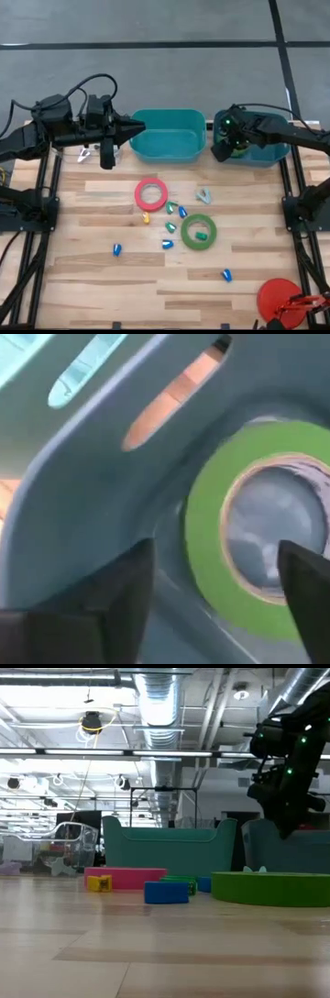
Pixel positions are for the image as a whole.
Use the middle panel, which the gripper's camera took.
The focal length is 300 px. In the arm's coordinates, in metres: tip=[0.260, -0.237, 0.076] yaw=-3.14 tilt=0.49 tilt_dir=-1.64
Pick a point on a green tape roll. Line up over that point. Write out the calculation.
Green tape roll: pixel (207, 517)
Going straight down, the gripper lands at: (205, 547)
Error right in the picture ≈ 0.002 m
Error up in the picture ≈ 0.016 m
Picture right, in the arm's axes = (cos(yaw), sin(yaw)) = (cos(-3.14), sin(-3.14)) = (-1.000, -0.002)
Picture up, in the arm's axes = (-sin(yaw), cos(yaw)) = (0.002, -1.000)
Move = error right × picture right + error up × picture up = 0.002 × (-1.000, -0.002) + 0.016 × (0.002, -1.000) = (-0.002, -0.016) m
New position = tip + move = (0.260, -0.237) + (-0.002, -0.016) = (0.258, -0.253) m
Length of the move = √((-0.002)² + (-0.016)²) = 0.016 m
Lined up before moving (within 0.02 m)? 0.016 < 0.02, so yes
